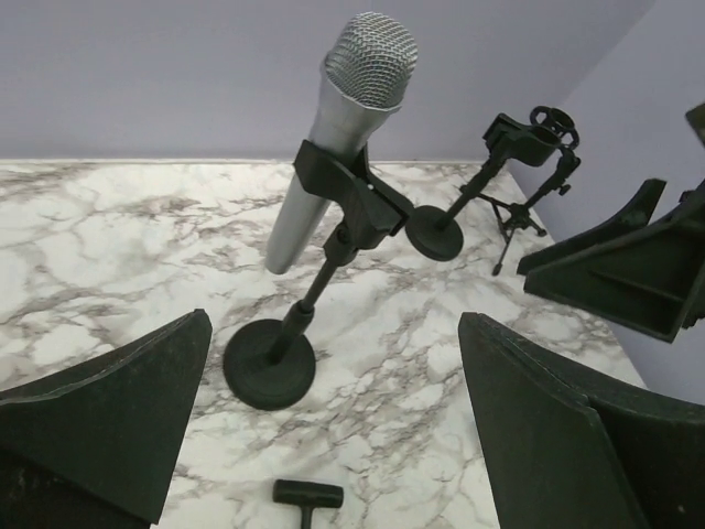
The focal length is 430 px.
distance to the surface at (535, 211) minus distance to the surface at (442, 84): 23.6 centimeters
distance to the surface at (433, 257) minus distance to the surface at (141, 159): 11.1 centimeters
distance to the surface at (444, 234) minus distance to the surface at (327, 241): 42.3 centimeters
